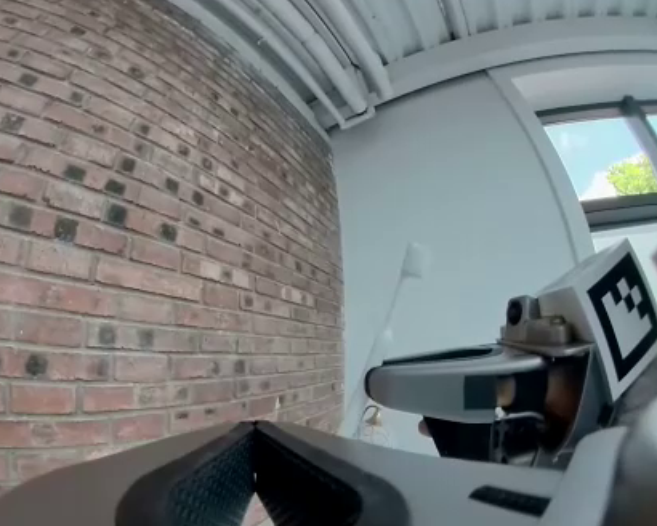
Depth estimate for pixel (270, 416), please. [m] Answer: 0.618 m
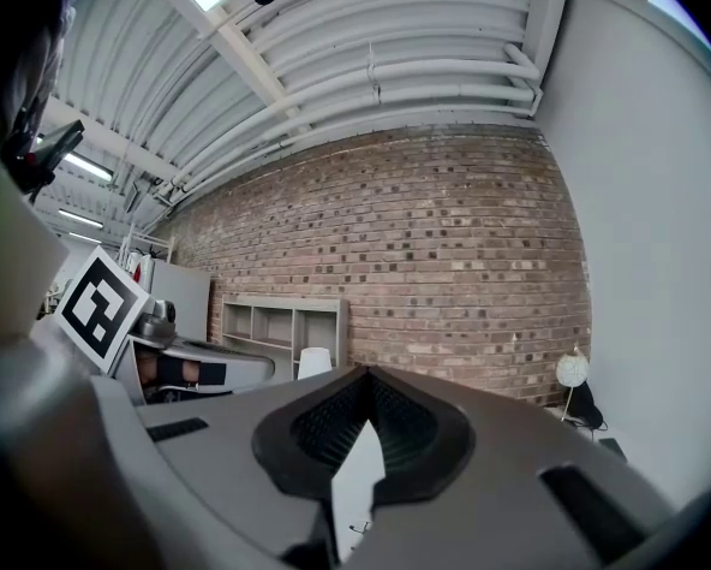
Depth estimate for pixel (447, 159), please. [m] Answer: 0.916 m
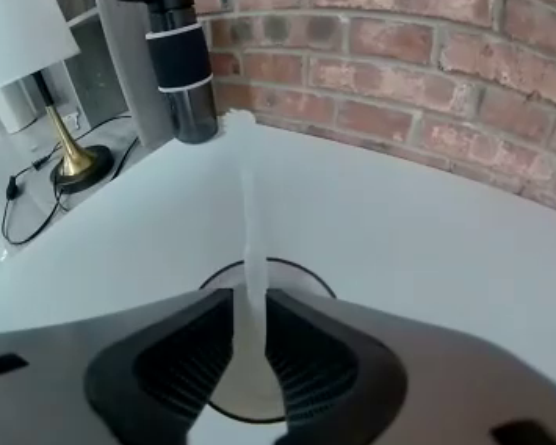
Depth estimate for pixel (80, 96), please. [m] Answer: 0.431 m
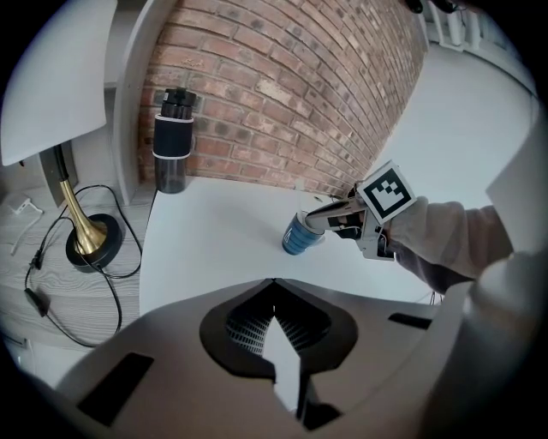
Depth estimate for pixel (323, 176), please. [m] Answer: 0.719 m
